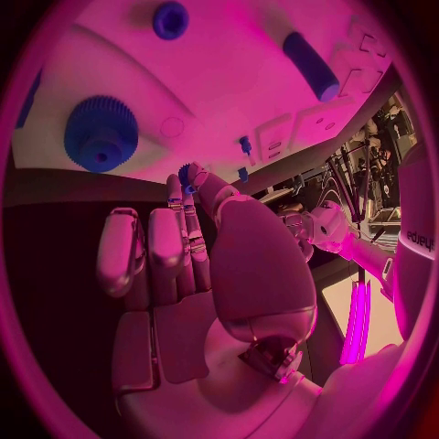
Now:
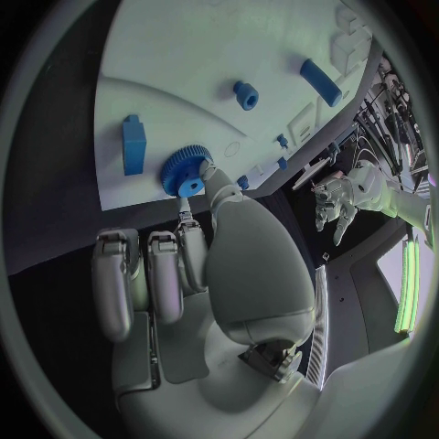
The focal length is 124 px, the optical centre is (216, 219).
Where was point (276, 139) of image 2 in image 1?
[238, 140]
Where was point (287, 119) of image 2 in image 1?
[256, 120]
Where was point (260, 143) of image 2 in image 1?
[214, 135]
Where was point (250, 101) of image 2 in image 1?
[178, 30]
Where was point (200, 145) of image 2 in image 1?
[120, 102]
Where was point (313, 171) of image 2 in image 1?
[273, 197]
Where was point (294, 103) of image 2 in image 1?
[269, 102]
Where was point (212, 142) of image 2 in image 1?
[140, 105]
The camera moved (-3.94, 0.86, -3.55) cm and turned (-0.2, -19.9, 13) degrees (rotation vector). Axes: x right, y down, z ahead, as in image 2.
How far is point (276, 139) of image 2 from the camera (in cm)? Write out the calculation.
Same point in image 1: (238, 140)
Lens distortion: too large to triangulate
Depth by eye ≈ 17.5 cm
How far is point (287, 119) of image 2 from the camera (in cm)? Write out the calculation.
Same point in image 1: (256, 120)
Lens distortion: too large to triangulate
Depth by eye ≈ 13.8 cm
